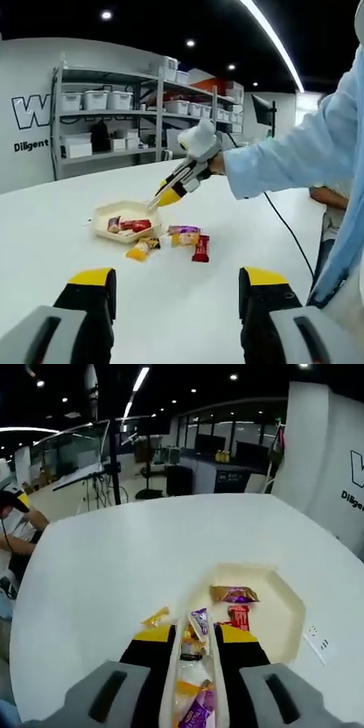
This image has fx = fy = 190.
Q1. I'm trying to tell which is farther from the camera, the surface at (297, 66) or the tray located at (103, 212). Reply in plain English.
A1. The surface at (297, 66) lies farther out.

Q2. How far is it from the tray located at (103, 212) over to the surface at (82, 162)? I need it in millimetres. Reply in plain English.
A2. They're about 2211mm apart.

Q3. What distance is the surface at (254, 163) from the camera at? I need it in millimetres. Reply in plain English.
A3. Maybe 381mm.

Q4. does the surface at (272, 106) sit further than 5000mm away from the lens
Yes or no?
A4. No.

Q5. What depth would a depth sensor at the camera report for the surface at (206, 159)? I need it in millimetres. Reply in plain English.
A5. Roughly 382mm.

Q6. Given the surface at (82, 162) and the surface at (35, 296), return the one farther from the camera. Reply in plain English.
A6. The surface at (82, 162) is the farther one.

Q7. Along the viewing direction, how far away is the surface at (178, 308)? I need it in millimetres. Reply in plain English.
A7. Approximately 257mm.

